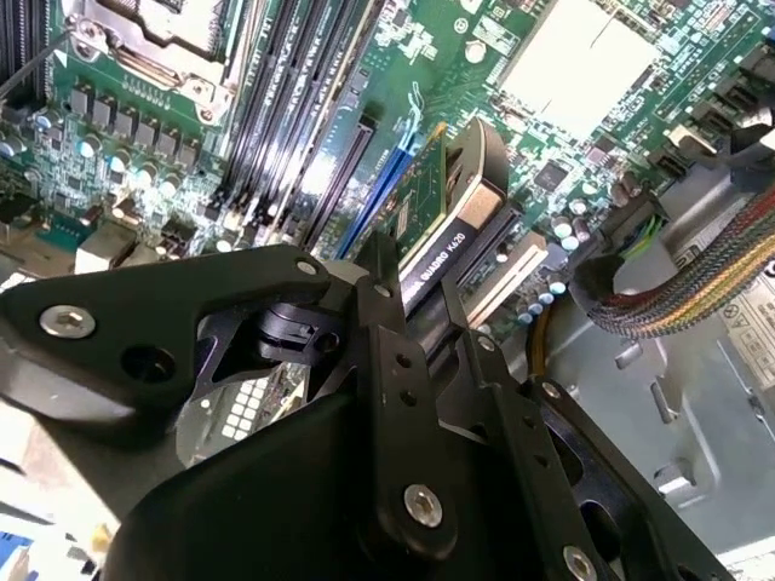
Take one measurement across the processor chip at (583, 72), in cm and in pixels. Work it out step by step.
Physical size ≈ 4.3 cm
Edge pixels: (534, 35), (619, 99)
Apparent size = sqrt((619 - 534)^2 + (99 - 35)^2) = 106 px
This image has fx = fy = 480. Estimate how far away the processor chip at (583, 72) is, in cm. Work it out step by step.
Depth = focal length * physical size / apparent size = 480 * 4.3 / 106 = 19.5 cm
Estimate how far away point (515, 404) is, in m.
0.096
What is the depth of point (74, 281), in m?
0.071
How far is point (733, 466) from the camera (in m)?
0.151
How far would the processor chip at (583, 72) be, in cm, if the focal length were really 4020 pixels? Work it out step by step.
Depth = focal length * physical size / apparent size = 4020 * 4.3 / 106 = 163.1 cm
